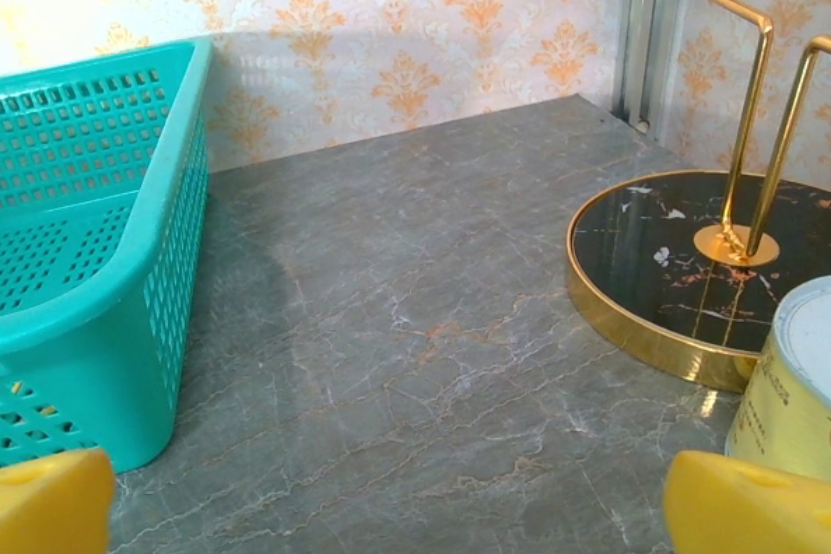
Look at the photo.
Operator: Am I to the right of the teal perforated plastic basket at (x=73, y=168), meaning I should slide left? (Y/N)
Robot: Y
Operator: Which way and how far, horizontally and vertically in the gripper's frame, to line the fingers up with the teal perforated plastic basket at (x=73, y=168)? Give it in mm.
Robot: left 251, down 42
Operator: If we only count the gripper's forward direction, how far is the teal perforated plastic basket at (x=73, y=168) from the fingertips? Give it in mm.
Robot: 355
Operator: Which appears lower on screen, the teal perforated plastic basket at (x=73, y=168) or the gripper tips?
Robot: the gripper tips
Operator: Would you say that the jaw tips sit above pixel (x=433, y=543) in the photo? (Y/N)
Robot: Y
